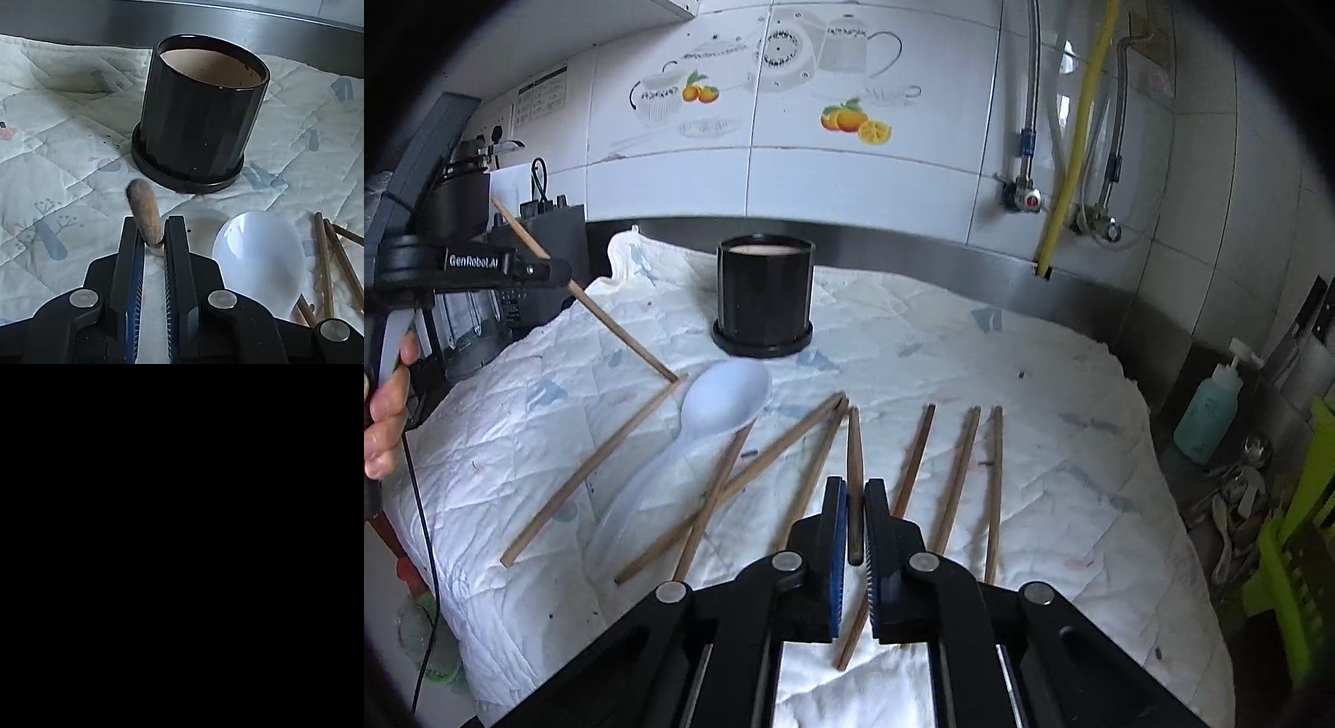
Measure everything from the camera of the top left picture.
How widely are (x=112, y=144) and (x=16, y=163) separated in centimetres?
9.8

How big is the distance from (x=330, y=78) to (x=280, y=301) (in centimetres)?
38.5

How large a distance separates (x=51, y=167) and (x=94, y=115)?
0.309 ft

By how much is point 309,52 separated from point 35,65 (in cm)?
38.5

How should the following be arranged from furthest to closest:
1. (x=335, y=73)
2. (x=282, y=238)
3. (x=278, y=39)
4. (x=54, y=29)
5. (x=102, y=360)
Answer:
(x=335, y=73)
(x=278, y=39)
(x=54, y=29)
(x=282, y=238)
(x=102, y=360)

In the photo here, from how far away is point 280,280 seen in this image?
273 mm

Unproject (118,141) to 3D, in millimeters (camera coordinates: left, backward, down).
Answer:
(65, -367, -41)

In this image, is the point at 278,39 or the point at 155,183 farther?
the point at 278,39

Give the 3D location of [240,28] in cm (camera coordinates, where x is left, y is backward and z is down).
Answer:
(-7.9, -44.6, -19.9)

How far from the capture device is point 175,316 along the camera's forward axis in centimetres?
8.5

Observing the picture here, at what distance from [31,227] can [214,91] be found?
177 millimetres

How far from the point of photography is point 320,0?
0.475 meters

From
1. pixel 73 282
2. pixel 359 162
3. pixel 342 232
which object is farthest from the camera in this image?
pixel 359 162

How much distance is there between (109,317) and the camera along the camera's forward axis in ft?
0.265

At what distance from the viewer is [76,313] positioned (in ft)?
0.253

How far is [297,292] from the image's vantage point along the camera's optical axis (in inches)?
10.32

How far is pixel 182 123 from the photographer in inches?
11.70

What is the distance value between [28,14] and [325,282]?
0.407 metres

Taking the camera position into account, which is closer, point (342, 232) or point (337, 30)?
point (342, 232)

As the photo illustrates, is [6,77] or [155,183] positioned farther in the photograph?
[6,77]

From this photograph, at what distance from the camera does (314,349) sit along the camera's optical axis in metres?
0.072

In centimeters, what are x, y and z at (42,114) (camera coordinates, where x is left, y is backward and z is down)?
(15.1, -37.1, -7.1)

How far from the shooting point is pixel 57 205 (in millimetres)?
292
